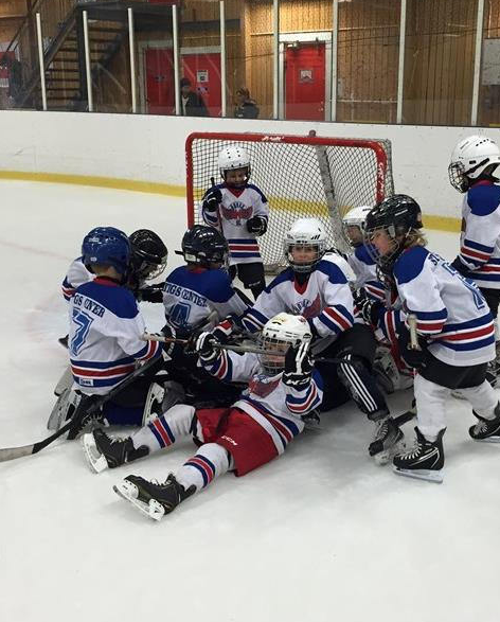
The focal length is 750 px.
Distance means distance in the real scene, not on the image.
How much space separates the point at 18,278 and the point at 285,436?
3.03 meters

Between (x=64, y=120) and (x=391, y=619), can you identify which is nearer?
(x=391, y=619)

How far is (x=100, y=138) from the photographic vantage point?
28.8 feet

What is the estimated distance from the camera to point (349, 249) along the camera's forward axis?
4.31 meters

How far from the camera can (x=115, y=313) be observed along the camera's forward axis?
2.33 meters

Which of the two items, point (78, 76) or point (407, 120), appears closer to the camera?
point (407, 120)

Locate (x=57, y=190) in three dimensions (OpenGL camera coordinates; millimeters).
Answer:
(-2187, 1374, -8596)

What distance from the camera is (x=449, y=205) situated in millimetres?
6092

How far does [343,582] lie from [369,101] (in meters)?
5.57

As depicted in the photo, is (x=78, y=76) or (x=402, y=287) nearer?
(x=402, y=287)

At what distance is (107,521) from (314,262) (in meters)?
1.05

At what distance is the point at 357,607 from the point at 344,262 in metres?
1.47

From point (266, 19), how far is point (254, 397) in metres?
6.21

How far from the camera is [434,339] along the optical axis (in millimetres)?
2181

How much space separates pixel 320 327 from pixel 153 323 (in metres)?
1.58

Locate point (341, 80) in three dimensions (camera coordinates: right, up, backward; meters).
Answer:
(0.85, 2.13, -6.90)

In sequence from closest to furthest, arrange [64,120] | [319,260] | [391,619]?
[391,619] → [319,260] → [64,120]

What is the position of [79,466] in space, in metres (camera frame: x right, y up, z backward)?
(-0.52, -0.48, -2.32)

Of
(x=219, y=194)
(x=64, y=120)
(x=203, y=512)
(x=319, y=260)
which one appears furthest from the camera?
(x=64, y=120)

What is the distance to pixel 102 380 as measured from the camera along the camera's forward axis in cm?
242

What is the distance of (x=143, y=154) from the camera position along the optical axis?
8.41 m

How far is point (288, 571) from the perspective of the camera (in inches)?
70.1

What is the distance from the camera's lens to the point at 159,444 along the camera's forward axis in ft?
7.65
